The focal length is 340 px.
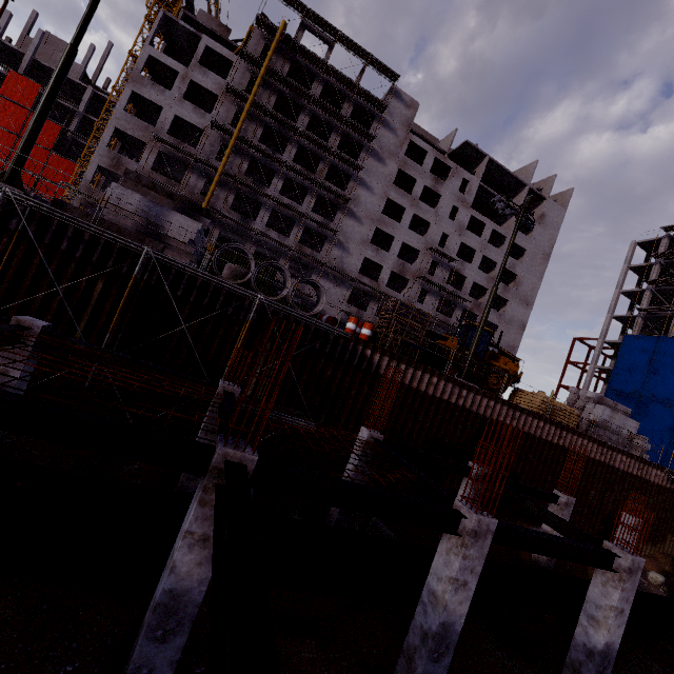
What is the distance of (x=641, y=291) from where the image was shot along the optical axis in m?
47.9

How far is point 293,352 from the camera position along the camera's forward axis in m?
5.23

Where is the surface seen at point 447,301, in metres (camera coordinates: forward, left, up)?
(48.22, -15.75, 5.05)

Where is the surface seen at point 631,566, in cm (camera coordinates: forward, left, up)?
(810, -708, -551)

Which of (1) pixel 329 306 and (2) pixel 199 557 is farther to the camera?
(1) pixel 329 306

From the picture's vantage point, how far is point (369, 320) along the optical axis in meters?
41.8

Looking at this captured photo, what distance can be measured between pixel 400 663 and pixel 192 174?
39632 mm

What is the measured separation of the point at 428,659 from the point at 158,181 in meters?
38.0

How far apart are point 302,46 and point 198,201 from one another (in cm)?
2018

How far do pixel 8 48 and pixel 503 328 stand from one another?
3246 inches

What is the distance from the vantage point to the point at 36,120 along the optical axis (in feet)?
39.4

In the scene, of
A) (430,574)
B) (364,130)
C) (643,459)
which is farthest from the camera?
(364,130)

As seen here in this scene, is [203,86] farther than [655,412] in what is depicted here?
No

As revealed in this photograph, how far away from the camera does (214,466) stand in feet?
16.0

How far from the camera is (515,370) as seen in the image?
72.5 ft

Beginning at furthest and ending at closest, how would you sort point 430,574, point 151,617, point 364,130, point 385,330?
point 364,130
point 385,330
point 430,574
point 151,617

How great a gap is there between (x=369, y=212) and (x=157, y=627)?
136 ft

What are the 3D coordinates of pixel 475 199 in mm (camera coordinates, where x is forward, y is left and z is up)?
(49812, -20470, 20314)

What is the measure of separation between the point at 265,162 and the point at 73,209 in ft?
90.8

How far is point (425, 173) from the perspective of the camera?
142 ft

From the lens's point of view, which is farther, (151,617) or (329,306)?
(329,306)

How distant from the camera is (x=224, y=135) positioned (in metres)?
35.3

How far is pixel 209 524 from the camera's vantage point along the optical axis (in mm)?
4906
